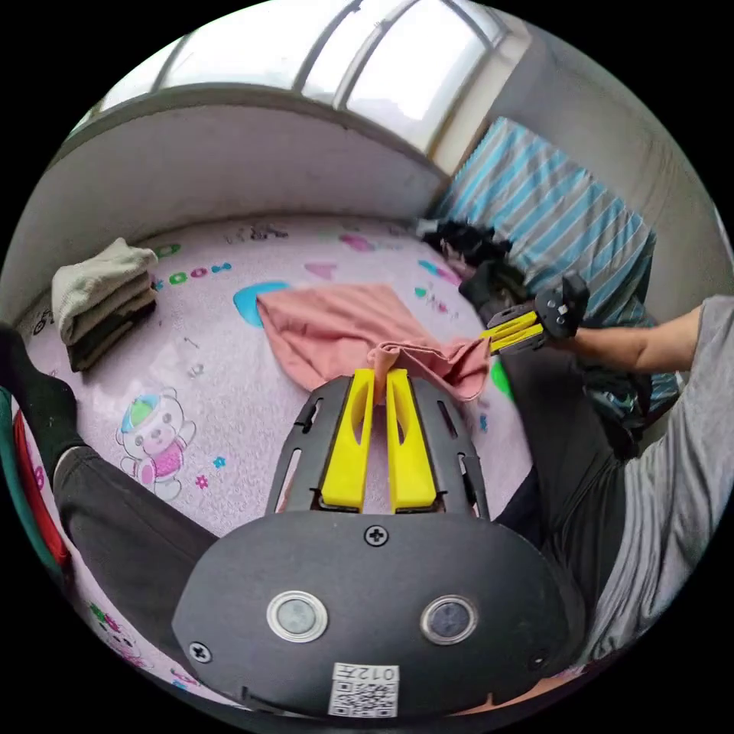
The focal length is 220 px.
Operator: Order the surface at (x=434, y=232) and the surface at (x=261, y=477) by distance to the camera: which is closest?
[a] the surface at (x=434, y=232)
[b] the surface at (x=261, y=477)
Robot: b
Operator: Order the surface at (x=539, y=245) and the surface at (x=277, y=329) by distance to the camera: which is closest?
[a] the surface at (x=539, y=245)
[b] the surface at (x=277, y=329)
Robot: b
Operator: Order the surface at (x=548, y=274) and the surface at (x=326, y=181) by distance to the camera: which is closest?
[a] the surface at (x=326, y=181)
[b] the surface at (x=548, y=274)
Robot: a
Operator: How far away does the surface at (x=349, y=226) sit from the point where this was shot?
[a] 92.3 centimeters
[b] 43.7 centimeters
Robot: a
